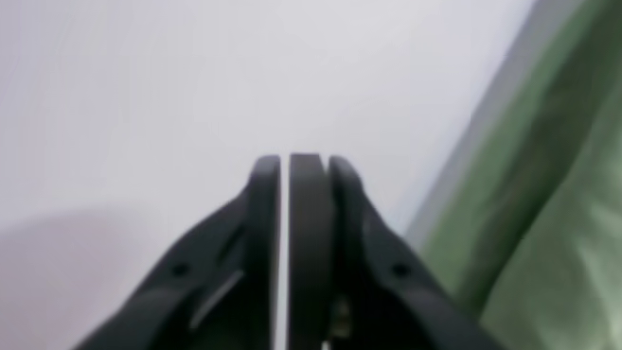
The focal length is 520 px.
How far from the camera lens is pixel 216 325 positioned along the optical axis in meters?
0.08

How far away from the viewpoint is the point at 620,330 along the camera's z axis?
15.3 cm

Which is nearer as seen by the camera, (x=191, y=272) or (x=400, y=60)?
(x=191, y=272)

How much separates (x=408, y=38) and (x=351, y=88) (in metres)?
0.02

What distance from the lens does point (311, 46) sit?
0.15 metres

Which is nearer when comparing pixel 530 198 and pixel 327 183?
pixel 327 183

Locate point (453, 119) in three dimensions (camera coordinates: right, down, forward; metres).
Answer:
(0.042, -0.016, 0.155)

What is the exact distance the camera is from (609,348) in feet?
0.51

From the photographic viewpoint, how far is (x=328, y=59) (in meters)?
0.15

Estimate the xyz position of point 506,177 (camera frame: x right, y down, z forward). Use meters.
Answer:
(0.060, 0.001, 0.159)

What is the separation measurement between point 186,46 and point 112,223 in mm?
60

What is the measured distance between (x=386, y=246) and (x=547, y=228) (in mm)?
88

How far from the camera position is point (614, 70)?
14.9cm

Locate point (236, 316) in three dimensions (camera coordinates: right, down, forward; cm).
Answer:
(-1.3, 2.5, 8.7)

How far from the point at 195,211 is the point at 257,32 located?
0.06m

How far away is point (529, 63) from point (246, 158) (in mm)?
87

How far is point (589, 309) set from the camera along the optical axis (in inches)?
5.96

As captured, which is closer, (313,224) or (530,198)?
(313,224)

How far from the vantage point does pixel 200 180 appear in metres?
0.16

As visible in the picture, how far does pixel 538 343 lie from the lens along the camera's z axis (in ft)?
0.51

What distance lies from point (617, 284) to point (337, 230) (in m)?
0.10
